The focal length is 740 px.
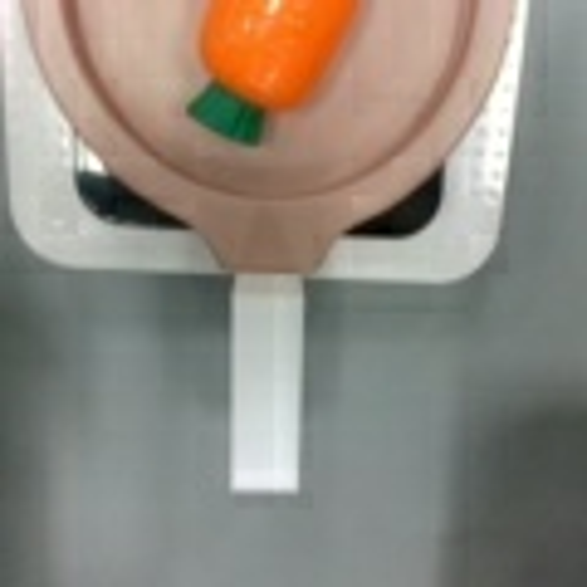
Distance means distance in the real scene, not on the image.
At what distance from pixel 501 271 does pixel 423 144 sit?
0.271 feet

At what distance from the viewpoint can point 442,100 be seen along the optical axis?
0.686 feet

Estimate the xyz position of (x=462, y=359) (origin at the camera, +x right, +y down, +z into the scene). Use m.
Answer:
(0.056, 0.016, 0.285)

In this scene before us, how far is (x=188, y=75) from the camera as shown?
0.212 metres

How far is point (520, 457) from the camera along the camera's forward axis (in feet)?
0.972

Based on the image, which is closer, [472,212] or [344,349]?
[472,212]

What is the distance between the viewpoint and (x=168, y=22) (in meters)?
0.208

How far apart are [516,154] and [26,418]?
0.676 feet

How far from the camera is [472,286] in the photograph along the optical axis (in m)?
0.277

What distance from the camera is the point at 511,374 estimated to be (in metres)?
0.287

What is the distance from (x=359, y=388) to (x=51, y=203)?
0.130 metres

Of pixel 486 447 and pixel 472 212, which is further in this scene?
pixel 486 447

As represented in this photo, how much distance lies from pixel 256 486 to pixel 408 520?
0.113m

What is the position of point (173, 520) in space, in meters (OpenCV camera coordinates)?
(-0.057, 0.081, 0.297)

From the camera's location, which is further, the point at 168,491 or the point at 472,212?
the point at 168,491

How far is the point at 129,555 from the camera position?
0.300 metres

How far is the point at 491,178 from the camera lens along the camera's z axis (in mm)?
234

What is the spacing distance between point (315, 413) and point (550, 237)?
0.362 feet

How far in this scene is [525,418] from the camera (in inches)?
11.49

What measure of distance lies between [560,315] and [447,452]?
69mm

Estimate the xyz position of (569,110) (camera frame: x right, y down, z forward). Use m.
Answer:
(0.089, -0.073, 0.264)
